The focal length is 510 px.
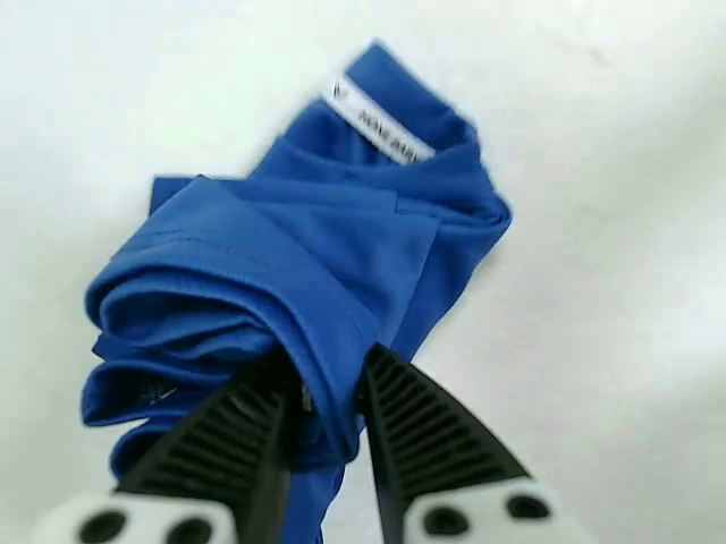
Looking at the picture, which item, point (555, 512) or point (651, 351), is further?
point (651, 351)

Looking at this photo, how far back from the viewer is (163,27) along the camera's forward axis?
0.20m

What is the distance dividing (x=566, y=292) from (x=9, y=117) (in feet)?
0.79

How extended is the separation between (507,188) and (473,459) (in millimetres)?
138

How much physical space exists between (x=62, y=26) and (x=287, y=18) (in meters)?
0.09

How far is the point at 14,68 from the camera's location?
0.670 ft

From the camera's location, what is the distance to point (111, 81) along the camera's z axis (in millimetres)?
202

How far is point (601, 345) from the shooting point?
217 millimetres

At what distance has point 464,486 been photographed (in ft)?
0.26

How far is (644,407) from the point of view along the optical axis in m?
0.22

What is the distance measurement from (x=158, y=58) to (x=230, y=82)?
29 mm

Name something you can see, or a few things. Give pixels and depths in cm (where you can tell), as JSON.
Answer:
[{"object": "small white label", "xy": [381, 120], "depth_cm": 19.3}, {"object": "blue shirt", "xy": [306, 251]}]

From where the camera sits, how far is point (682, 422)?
8.78 inches

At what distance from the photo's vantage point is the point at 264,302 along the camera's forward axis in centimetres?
11.6

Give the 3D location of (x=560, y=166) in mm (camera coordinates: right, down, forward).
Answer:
(77, -41, 198)

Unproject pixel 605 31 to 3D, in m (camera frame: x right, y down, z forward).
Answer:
(0.087, -0.086, 0.183)
